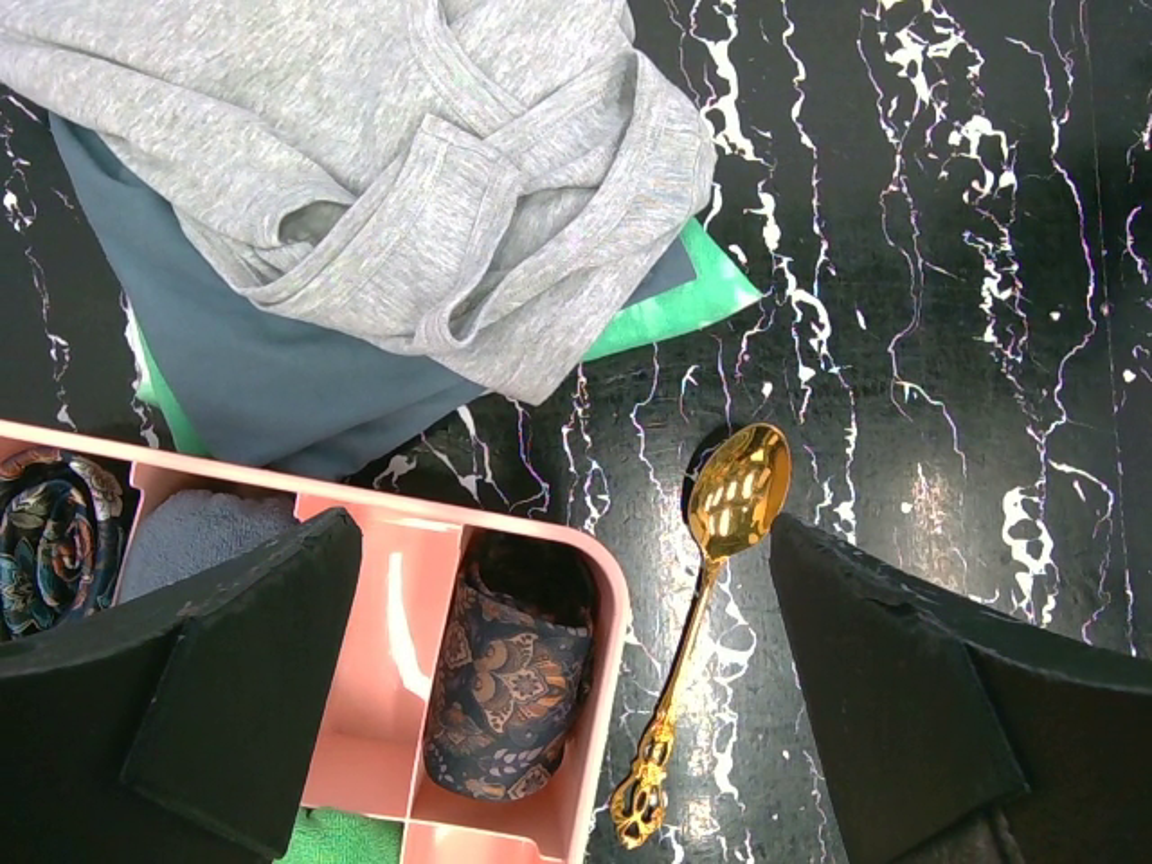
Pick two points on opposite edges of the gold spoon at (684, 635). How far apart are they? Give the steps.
Physical span ≈ 19.8 cm
Endpoints: (614, 821), (766, 423)
Span in the image = √((766 - 614)² + (821 - 423)²) = 426 px
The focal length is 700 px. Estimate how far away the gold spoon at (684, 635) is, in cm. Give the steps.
Distance = focal length × physical span / span in the image = 700 × 19.8 / 426 = 32.5 cm
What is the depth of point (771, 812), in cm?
33.3
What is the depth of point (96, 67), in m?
0.272
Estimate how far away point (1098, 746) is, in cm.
5.9
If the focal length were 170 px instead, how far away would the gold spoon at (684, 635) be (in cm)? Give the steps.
Distance = focal length × physical span / span in the image = 170 × 19.8 / 426 = 7.9 cm
